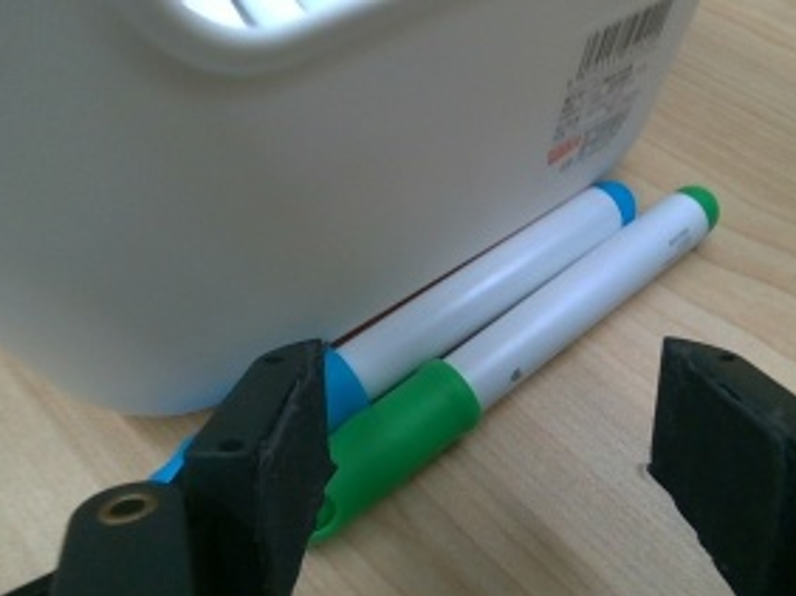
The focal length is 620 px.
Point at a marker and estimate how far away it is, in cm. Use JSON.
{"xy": [467, 300], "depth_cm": 14.0}
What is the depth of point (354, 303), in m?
0.13
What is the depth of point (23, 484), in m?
0.13
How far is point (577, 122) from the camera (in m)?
0.13
